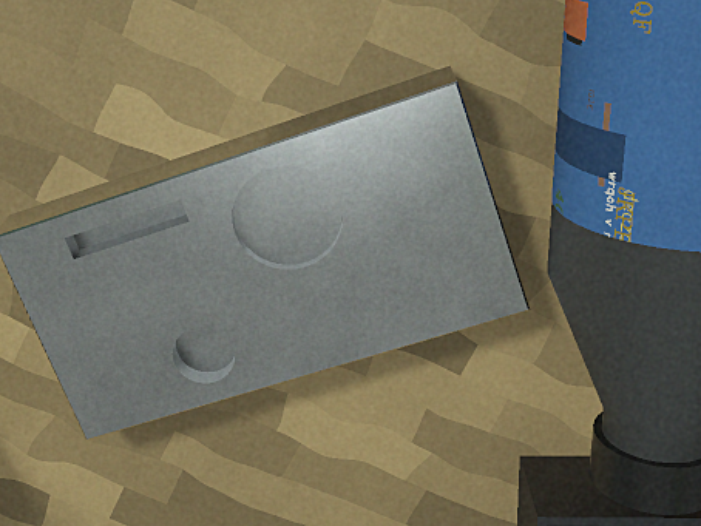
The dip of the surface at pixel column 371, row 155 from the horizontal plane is 0°.
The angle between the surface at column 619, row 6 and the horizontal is 51°.
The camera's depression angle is 68°.
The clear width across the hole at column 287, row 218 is 3 centimeters.
